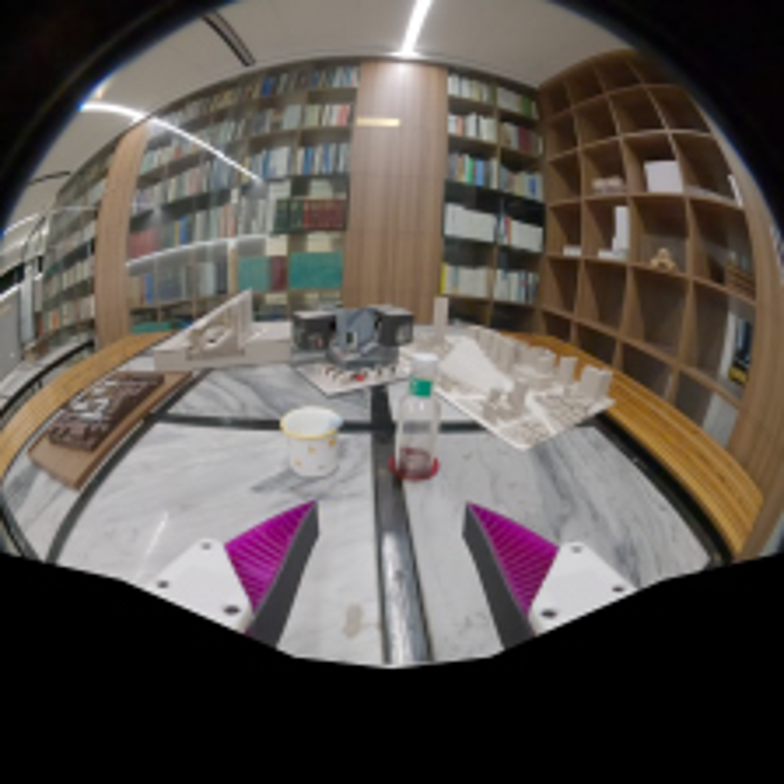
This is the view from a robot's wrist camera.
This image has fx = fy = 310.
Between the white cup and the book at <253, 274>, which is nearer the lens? white cup
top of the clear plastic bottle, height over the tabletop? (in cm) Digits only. 20.5
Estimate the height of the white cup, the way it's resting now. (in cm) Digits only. 9.4
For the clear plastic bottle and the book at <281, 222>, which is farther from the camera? book
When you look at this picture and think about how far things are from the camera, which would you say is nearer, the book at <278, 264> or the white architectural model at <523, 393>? white architectural model
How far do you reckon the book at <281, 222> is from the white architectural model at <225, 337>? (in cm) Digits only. 160.8
